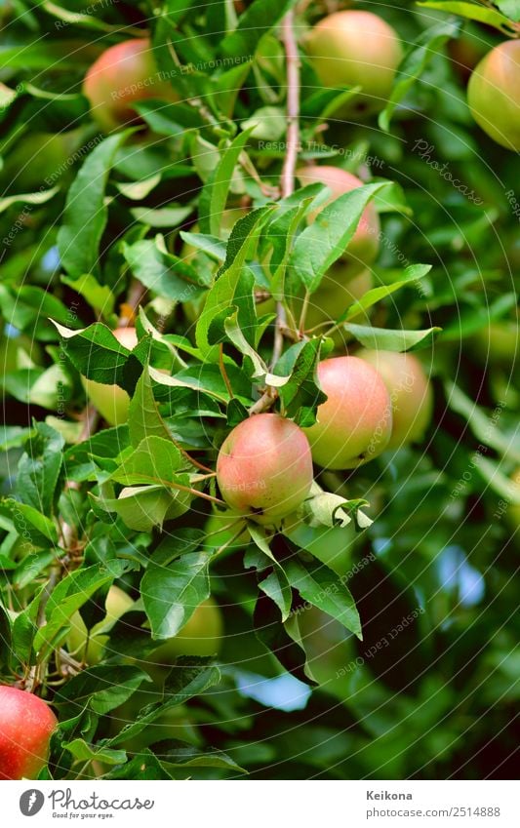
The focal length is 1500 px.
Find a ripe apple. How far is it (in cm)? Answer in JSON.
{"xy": [264, 467], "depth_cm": 80.2}
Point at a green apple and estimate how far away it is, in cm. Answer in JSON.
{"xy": [368, 218], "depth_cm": 99.4}
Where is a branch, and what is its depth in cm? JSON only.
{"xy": [290, 104], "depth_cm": 103.6}
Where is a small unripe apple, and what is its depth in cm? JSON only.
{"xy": [350, 414], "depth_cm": 86.9}
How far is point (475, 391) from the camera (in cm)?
114.7
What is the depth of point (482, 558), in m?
1.156
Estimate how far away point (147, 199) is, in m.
1.074
